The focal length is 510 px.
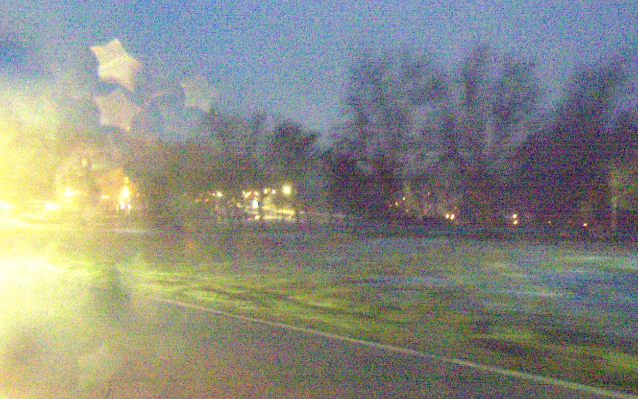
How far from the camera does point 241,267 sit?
40.1 ft

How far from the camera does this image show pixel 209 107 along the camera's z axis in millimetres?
36062

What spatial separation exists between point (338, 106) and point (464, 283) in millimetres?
21047

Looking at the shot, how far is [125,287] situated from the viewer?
10286mm

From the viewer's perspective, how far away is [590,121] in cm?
2436

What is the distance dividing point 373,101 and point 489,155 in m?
6.86

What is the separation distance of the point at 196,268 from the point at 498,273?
268 inches

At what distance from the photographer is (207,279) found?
10722mm

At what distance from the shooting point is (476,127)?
82.6 ft

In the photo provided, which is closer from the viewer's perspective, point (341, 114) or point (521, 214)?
point (341, 114)

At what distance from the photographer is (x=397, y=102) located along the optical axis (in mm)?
26883

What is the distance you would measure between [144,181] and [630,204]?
5987 centimetres

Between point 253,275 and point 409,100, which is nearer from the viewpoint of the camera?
point 253,275

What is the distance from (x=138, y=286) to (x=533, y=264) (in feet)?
26.5

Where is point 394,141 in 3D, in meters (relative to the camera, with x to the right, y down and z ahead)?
(3.95, -2.91, 26.16)

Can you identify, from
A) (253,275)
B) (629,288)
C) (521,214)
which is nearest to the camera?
(629,288)

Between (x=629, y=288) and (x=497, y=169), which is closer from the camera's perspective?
(x=629, y=288)

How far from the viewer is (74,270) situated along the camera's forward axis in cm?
1376

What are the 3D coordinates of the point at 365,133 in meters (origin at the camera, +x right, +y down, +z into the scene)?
(2.59, -3.55, 27.97)

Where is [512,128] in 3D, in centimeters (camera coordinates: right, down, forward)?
(1031, -368, 2652)

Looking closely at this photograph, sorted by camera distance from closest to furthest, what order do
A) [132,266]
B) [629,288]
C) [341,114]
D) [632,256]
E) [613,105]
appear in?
1. [629,288]
2. [632,256]
3. [132,266]
4. [613,105]
5. [341,114]

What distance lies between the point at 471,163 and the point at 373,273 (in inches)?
693

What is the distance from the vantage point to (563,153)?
88.6 ft
